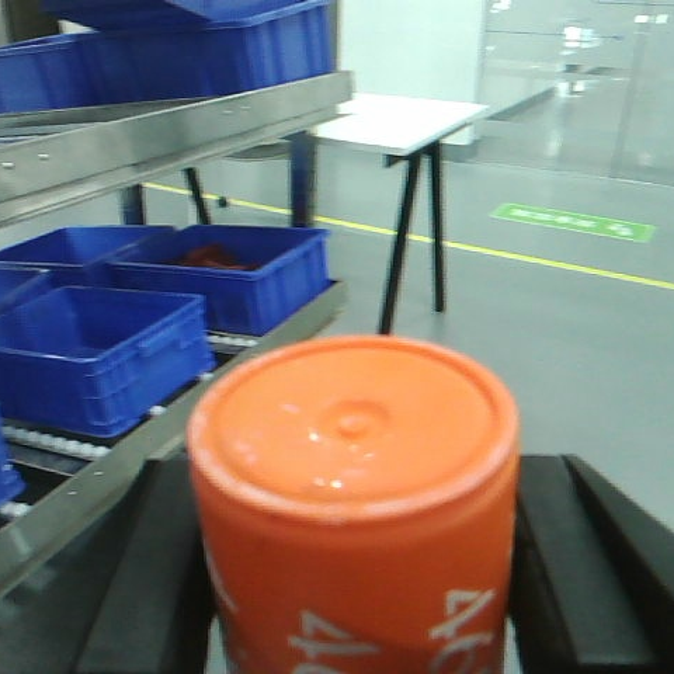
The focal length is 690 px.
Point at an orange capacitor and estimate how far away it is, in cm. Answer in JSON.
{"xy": [357, 493], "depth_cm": 8.1}
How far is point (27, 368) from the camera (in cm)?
114.4
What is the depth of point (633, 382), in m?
2.645
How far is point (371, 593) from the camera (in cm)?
8.2
